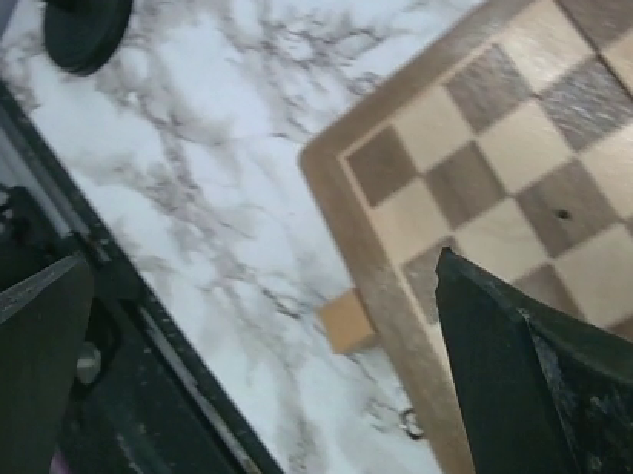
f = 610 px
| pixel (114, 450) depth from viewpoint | 42.5 cm |
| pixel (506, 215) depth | 25.6 cm |
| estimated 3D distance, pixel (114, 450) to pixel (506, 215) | 32.0 cm |
